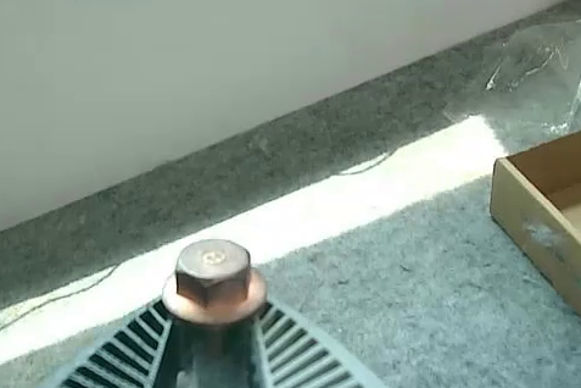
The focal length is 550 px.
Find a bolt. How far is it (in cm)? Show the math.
Location: (212, 267)
Opposite edges: (176, 273), (250, 273)
Apparent size = 250 − 176 = 74 px
Physical size ≈ 1.4 cm
Distance from the camera = focal length × physical size / apparent size = 550 × 1.4 / 74 = 10.4 cm
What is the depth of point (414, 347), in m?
0.33
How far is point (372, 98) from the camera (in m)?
0.51
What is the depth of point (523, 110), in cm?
44.8
